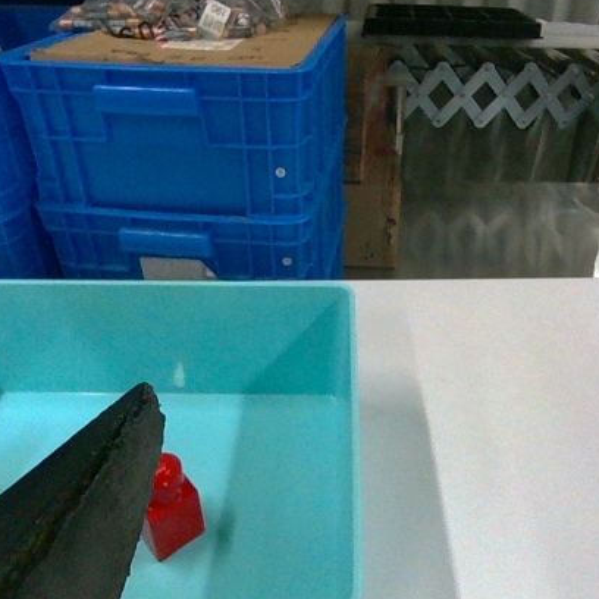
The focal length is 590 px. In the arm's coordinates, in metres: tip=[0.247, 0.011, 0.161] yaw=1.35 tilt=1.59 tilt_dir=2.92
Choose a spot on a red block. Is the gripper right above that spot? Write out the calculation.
Red block: pixel (176, 510)
Spot straight below the gripper: below the picture
Offset right in the picture ≈ -0.106 m
Offset up in the picture ≈ 0.146 m
Picture right, in the arm's axes = (cos(yaw), sin(yaw)) = (cos(1.35), sin(1.35)) = (0.219, 0.976)
Picture up, in the arm's axes = (-sin(yaw), cos(yaw)) = (-0.976, 0.219)
Move = offset right * picture right + offset up * picture up = -0.106 * (0.219, 0.976) + 0.146 * (-0.976, 0.219) = (-0.166, -0.071) m
Target = tip + move = (0.247, 0.011) + (-0.166, -0.071) = (0.081, -0.060) m
Distance to move = sqrt((-0.166)^2 + (-0.071)^2) = 0.181 m
Lined up (within 0.02 m)? 0.181 >= 0.02, so no
